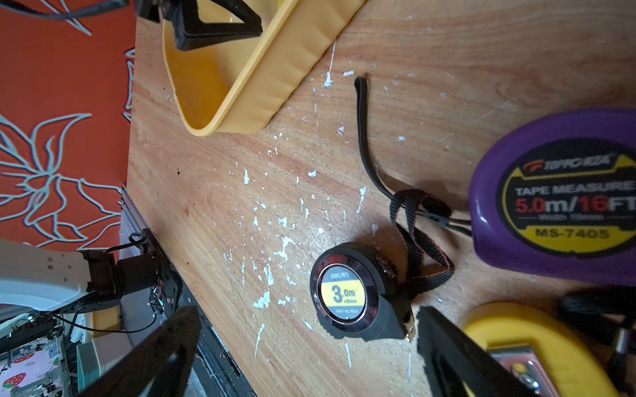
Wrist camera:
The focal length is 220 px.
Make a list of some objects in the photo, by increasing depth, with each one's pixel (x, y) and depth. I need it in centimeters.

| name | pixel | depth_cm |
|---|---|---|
| yellow tape measure | [571, 369] | 10.0 |
| black tape measure | [355, 291] | 14.4 |

